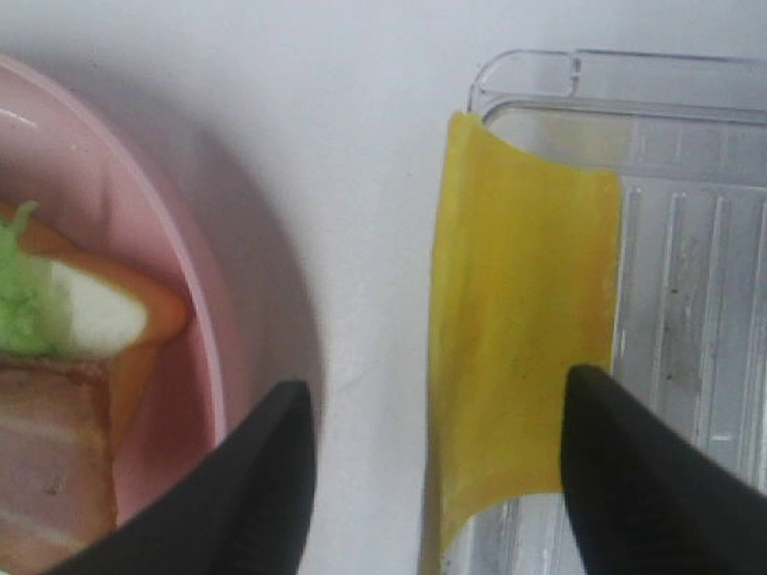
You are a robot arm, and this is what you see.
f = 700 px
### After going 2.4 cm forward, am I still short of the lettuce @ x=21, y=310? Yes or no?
Yes.

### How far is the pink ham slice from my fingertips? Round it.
10 cm.

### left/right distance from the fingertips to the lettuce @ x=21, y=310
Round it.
10 cm to the left.

